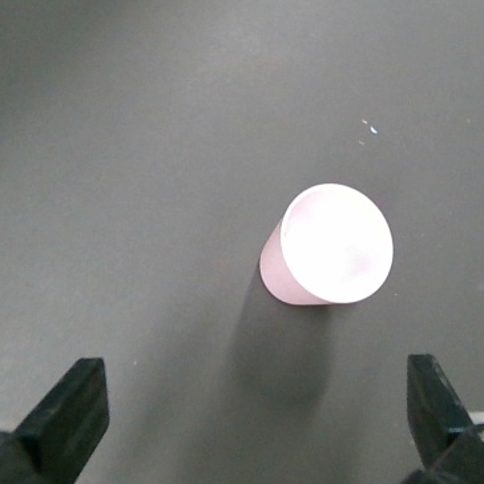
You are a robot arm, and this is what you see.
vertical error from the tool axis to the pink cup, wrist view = Up: 0.3 in.
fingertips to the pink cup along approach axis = 7.1 in.
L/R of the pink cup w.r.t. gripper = Right.
